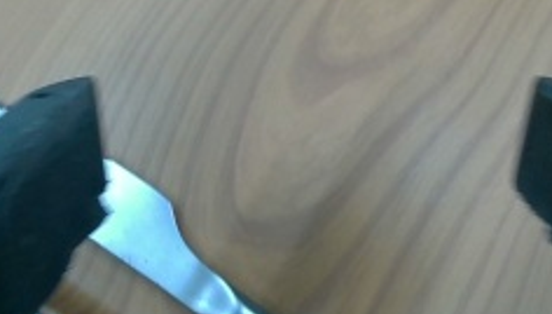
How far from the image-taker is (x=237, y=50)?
0.518ft

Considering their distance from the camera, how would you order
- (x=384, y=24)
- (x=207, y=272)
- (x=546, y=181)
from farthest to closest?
(x=384, y=24)
(x=207, y=272)
(x=546, y=181)

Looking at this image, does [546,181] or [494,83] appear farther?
[494,83]

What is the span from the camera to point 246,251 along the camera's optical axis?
14.5cm

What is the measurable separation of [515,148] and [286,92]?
7.2 cm

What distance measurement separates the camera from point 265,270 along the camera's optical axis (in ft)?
0.471

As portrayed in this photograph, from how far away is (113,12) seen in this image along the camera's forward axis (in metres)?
0.160

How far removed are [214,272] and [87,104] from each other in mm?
71

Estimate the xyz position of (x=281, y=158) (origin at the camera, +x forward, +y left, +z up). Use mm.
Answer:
(151, -2, 0)

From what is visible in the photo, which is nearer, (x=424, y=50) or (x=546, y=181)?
(x=546, y=181)

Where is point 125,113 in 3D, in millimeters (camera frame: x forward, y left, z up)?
(152, 46, 13)

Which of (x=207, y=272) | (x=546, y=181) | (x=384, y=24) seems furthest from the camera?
(x=384, y=24)

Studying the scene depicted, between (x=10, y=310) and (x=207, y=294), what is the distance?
7.6 centimetres

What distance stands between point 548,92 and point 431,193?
0.068 metres

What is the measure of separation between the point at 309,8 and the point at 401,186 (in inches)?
2.51

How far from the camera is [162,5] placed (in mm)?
161

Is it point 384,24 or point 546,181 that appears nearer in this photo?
point 546,181

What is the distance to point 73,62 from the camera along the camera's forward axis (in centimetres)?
15.5

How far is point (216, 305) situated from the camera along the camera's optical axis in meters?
0.140

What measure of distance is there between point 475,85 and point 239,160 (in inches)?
3.06

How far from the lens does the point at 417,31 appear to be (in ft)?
0.531

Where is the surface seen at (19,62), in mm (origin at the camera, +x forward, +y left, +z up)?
(155, 80, 29)

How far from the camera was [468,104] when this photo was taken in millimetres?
157
